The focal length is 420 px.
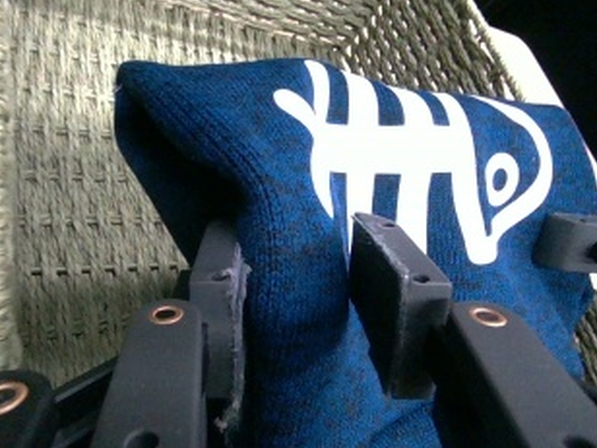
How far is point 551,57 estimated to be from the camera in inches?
56.64

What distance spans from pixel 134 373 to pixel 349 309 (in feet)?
0.177

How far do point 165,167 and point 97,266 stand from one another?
0.119 metres

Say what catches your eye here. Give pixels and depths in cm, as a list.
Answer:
- knit (293, 280): 8.5 cm

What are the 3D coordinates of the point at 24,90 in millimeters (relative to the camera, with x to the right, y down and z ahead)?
(-144, -70, 208)

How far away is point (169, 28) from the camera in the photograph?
28.0 centimetres

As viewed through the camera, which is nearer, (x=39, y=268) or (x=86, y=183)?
(x=39, y=268)

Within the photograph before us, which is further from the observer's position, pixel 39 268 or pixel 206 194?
pixel 39 268

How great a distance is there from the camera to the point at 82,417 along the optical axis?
6.1cm

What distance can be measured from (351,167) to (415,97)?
0.049 meters

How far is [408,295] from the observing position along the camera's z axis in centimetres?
7.2

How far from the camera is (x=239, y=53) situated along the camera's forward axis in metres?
0.309

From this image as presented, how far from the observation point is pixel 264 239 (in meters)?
0.085

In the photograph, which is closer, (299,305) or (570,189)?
(299,305)

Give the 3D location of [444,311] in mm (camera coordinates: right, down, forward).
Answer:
(25, 15, 73)

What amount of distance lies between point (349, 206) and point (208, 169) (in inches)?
1.92

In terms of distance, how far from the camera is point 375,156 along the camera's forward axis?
0.442 ft

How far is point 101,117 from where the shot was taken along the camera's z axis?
226 mm
